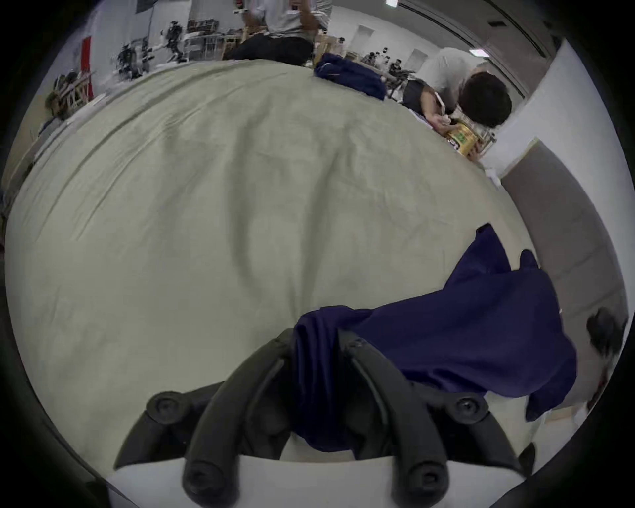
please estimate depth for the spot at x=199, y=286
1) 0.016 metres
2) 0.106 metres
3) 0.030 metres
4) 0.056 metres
2) 0.106 metres
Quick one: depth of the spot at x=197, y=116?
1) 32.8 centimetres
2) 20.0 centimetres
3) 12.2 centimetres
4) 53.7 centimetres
2) 20.0 centimetres
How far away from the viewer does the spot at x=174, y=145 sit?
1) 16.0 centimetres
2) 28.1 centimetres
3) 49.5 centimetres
1) 16.0 centimetres
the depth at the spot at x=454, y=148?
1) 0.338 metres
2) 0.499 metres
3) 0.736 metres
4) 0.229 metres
2) 0.499 metres
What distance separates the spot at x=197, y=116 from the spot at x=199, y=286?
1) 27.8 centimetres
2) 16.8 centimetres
1) 27.8 centimetres
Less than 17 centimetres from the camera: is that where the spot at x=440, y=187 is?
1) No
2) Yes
1) No
